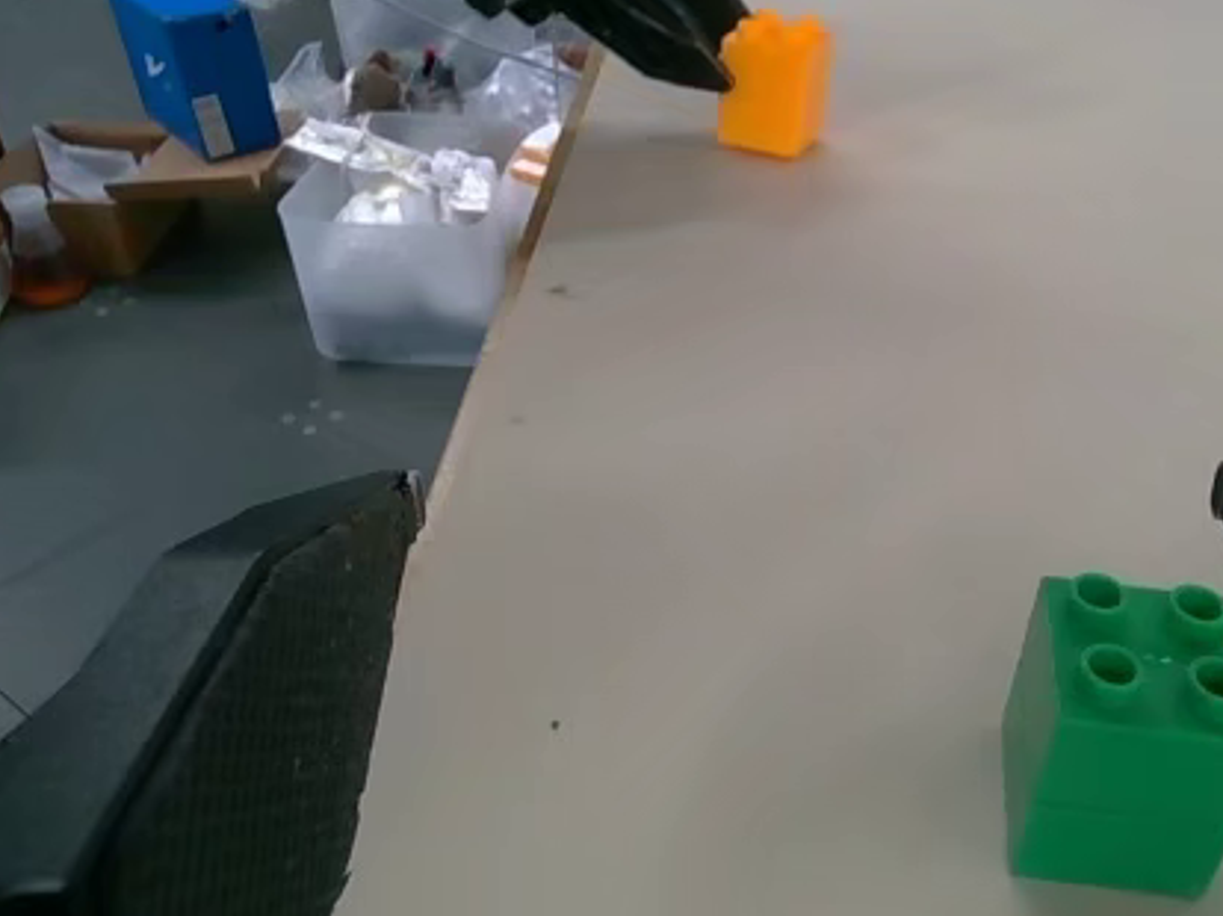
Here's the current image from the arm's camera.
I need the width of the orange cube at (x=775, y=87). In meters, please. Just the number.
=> 0.035
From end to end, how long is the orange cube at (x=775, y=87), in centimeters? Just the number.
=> 5.0
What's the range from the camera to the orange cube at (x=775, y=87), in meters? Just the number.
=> 0.407
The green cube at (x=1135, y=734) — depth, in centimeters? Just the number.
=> 17.0
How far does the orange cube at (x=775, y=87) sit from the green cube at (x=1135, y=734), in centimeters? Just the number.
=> 29.0
